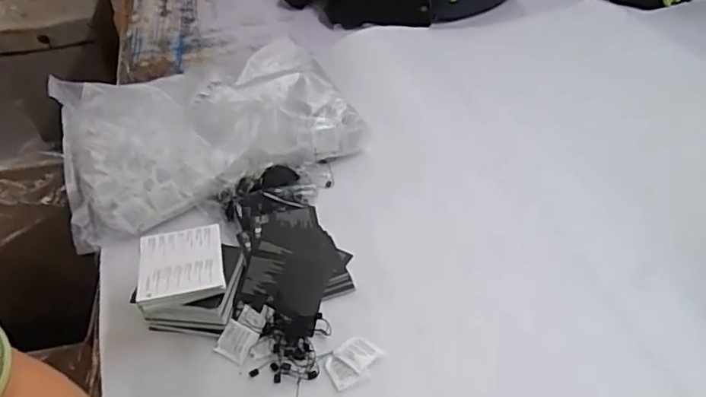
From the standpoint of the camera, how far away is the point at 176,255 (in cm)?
67.5

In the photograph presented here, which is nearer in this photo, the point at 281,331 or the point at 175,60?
the point at 281,331

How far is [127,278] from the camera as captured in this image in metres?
0.75

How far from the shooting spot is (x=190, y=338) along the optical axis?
672 mm

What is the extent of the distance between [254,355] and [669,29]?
116.8 cm

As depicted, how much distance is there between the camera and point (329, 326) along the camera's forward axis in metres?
0.67

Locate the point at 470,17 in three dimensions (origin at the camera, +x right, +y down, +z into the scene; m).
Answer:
(0.270, -0.417, 1.316)

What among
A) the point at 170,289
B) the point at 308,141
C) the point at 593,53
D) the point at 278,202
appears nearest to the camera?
the point at 170,289

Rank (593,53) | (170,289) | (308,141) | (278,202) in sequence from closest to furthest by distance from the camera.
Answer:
(170,289) → (278,202) → (308,141) → (593,53)

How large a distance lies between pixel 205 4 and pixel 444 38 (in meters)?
0.62

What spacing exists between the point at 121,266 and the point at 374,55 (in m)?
0.73

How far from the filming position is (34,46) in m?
2.12

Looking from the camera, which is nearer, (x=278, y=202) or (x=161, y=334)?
(x=161, y=334)

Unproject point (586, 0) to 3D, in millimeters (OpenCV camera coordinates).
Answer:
(566, -481, 1392)

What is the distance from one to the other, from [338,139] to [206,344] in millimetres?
376

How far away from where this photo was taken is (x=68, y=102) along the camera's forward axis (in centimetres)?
95.5

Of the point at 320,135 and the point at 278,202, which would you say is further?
the point at 320,135

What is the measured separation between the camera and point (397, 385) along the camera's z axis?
0.61 m

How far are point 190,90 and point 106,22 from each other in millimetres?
1406

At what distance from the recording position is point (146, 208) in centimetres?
79.4

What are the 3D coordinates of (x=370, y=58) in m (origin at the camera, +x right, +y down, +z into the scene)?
(0.039, -0.306, 1.257)

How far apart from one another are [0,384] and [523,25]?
1.16 metres

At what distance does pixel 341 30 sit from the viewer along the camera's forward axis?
1275mm
